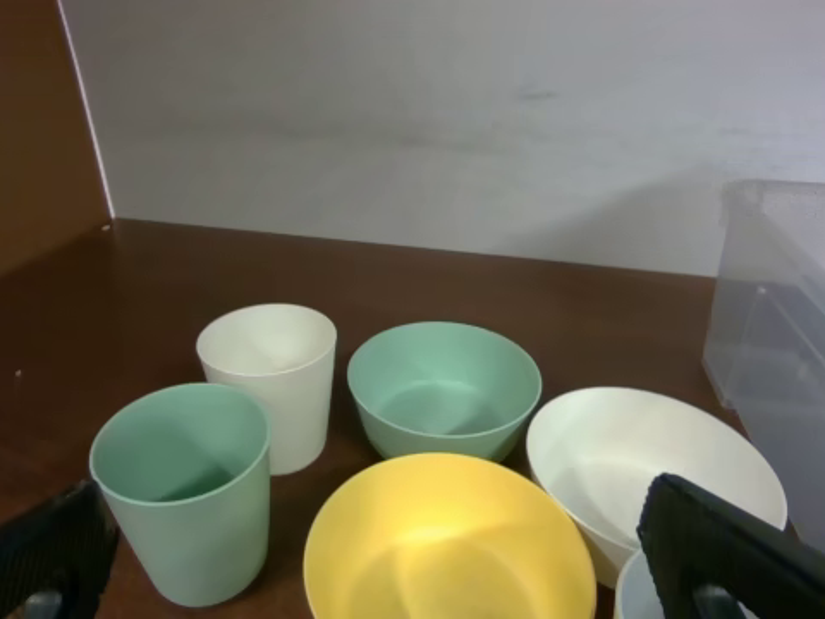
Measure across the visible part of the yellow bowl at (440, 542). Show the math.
Real size: about 11.9 cm
Opposite edges: (308, 536), (580, 536)
Size in the image = 580 - 308 = 272 px
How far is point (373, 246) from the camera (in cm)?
64.9
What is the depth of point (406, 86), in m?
0.569
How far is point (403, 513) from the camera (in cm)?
28.5
